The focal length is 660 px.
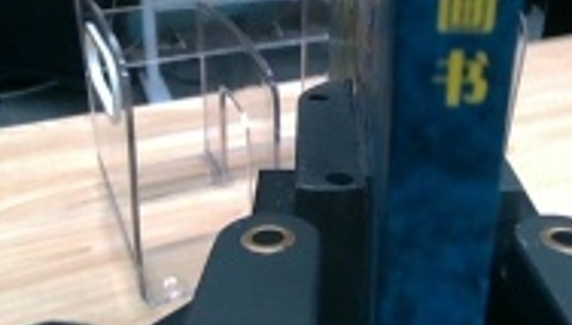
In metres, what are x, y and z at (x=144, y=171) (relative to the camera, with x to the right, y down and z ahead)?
(-0.103, 0.006, 0.490)

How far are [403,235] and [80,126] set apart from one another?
51.6cm

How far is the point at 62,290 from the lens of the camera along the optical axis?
389 mm

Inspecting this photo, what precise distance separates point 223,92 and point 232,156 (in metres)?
0.069

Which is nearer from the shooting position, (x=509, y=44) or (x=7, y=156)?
(x=509, y=44)

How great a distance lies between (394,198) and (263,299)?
0.016 meters

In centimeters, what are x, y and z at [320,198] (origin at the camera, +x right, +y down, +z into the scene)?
(0.5, 0.5, 8.6)

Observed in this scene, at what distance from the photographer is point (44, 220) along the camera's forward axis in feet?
1.449

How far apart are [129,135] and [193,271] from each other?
0.345ft

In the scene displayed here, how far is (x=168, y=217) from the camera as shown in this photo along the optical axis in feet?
1.458

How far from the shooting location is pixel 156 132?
53.8cm

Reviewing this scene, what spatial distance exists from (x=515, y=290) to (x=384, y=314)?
0.017m

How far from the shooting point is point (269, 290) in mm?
67

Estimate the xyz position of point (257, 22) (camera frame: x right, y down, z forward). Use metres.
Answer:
(-0.021, -0.102, 0.473)

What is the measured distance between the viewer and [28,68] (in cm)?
184.7

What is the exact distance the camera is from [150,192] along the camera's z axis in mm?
469

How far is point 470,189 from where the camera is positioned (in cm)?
6.3

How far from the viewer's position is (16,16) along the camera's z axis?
176.1 centimetres

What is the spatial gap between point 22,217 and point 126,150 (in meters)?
0.141
